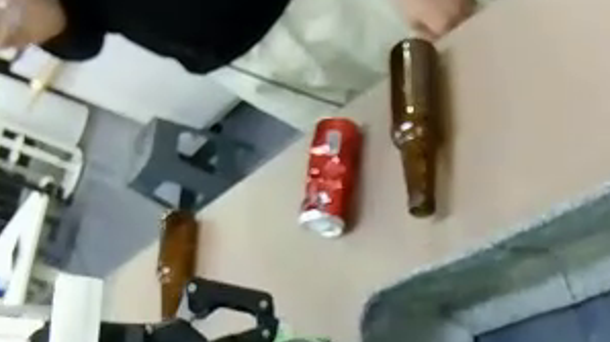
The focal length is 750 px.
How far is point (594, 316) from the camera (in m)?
0.519
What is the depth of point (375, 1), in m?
0.948
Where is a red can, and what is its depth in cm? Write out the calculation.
Pixel: (334, 144)
Endpoints: (323, 236), (340, 119)
Size in the image = sqrt((340 - 323)^2 + (236 - 119)^2) = 118 px
True size ≈ 13.2 cm
Distance = focal length * true size / size in the image = 750 * 13.2 / 118 = 83.9 cm
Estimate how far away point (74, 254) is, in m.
4.461
